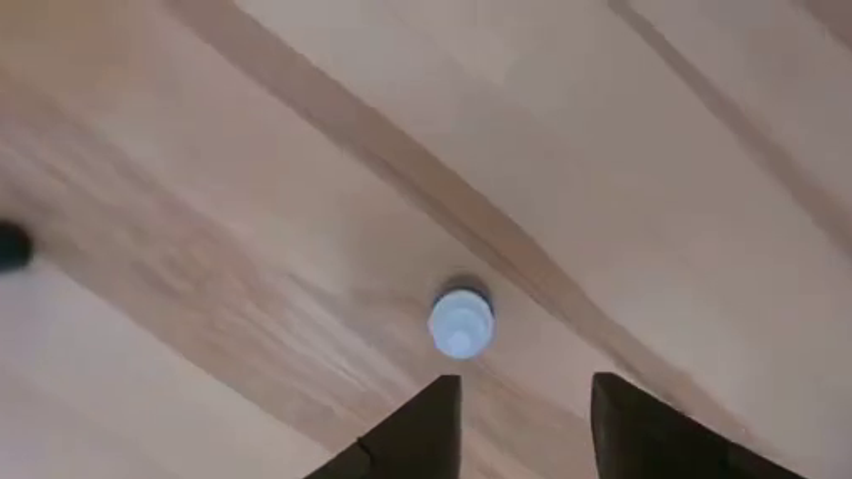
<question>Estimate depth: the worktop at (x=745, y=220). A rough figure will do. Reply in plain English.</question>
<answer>It's 7 in away.</answer>
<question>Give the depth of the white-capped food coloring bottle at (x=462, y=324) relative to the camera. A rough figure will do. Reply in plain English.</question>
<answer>6 in, roughly.</answer>
